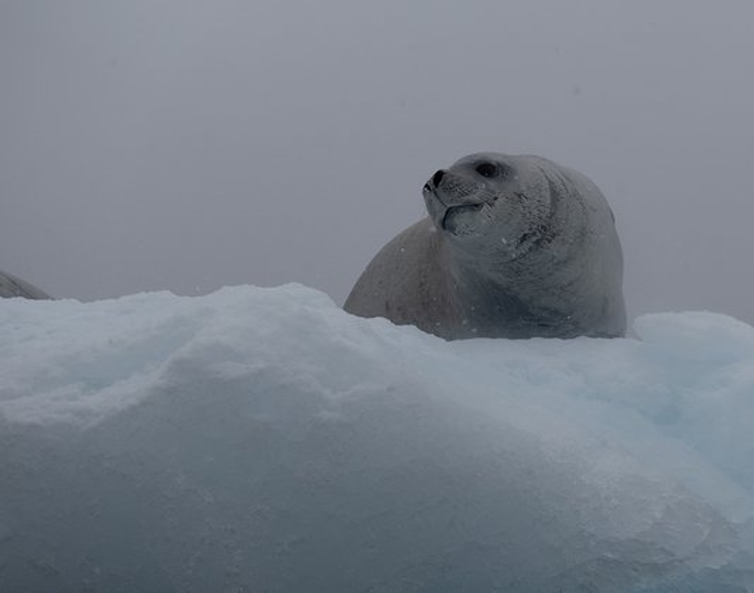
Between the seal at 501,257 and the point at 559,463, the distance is 1.29 m.
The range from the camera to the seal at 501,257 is 3.64 m.
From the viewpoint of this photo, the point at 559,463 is 2.42 m away.
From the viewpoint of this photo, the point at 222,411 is 2.35 m away.
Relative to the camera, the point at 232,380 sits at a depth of 2.36 m.
